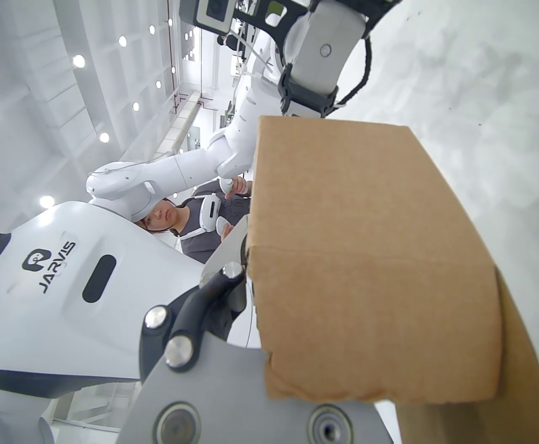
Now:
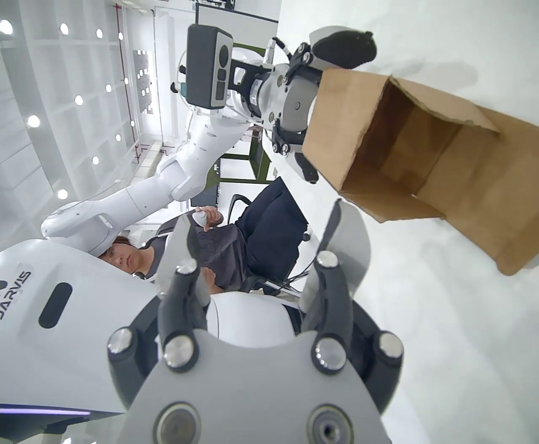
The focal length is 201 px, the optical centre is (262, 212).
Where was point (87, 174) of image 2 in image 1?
[128, 120]
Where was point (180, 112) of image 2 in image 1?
[221, 62]
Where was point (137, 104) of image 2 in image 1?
[179, 50]
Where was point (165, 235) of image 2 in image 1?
[201, 197]
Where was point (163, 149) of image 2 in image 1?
[201, 101]
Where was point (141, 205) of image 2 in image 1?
[187, 176]
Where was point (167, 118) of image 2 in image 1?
[208, 67]
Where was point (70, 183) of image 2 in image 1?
[112, 127]
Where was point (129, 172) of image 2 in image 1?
[166, 122]
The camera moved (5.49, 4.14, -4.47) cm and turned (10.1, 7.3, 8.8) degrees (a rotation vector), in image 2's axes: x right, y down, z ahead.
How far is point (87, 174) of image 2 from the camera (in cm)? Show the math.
Match in image 1: (128, 120)
Lens distortion: too large to triangulate
Depth by eye ≈ 480.5 cm
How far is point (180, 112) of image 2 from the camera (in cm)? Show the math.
Match in image 1: (221, 62)
Lens distortion: small
With the camera's turn undone = (221, 62) rotated by (-10.1, -7.3, -8.8) degrees = (181, 116)
Parallax in y = 116 - 112 = 4 px, too small to triangulate
Depth by eye ≈ 644.0 cm
